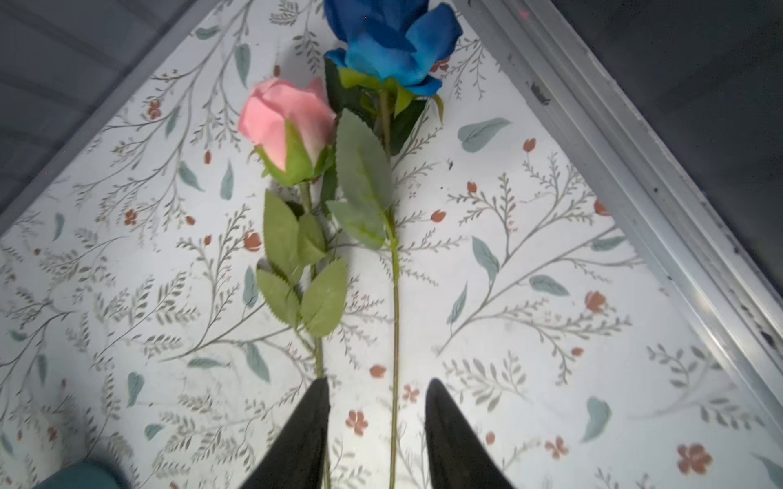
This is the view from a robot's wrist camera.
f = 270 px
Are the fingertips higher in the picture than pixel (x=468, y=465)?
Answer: yes
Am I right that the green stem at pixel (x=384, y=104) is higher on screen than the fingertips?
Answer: yes
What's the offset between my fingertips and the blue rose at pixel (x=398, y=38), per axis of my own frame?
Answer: 0.01 m right / 0.11 m up / 0.10 m forward
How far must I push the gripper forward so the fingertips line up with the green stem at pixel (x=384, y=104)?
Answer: 0.11 m
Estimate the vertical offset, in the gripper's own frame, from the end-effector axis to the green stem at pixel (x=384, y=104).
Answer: 0.08 m up
